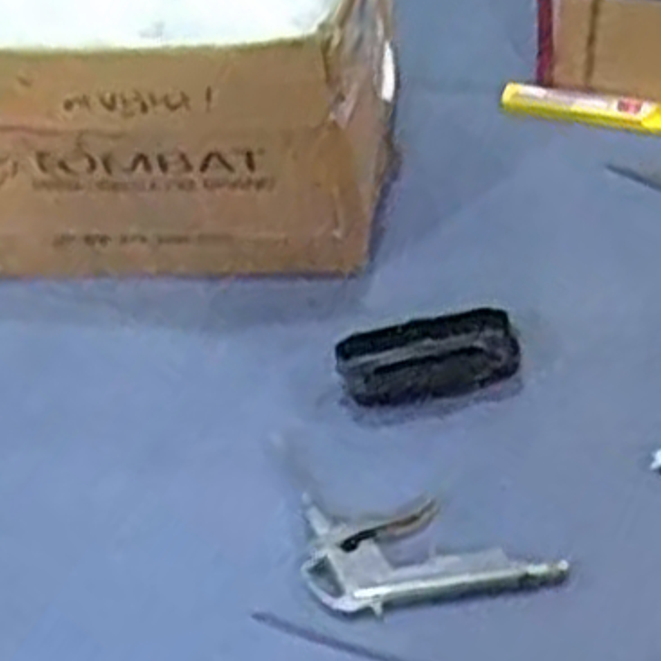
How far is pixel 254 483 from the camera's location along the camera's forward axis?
811 mm

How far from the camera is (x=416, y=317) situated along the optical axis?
89.5 centimetres

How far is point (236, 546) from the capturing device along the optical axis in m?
0.78

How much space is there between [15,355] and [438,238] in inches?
11.65

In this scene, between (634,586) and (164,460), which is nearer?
(634,586)

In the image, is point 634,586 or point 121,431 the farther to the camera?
point 121,431

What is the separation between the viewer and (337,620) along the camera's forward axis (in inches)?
29.20

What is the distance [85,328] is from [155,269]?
0.07 meters

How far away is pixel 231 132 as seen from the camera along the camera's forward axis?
0.84 m

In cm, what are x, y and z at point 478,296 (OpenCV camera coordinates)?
(9.6, -2.2, 88.6)

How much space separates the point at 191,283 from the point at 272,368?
0.10 m

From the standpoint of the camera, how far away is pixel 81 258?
95.0 cm

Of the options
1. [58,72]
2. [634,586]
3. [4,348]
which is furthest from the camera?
[4,348]

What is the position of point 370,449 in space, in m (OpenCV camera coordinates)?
(0.024, 0.071, 0.823)

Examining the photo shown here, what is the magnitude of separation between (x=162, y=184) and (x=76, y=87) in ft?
0.29

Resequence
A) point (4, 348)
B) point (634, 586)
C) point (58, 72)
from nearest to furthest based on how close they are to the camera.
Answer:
1. point (634, 586)
2. point (58, 72)
3. point (4, 348)

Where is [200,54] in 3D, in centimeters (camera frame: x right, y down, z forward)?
(-7.5, -15.9, 79.1)

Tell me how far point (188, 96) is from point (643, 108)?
401 millimetres

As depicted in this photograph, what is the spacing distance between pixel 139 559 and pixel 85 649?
0.06m

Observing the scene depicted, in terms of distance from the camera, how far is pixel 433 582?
29.49 inches

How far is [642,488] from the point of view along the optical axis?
78.3 centimetres

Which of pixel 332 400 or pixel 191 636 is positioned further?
pixel 332 400

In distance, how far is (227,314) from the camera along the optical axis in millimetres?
916
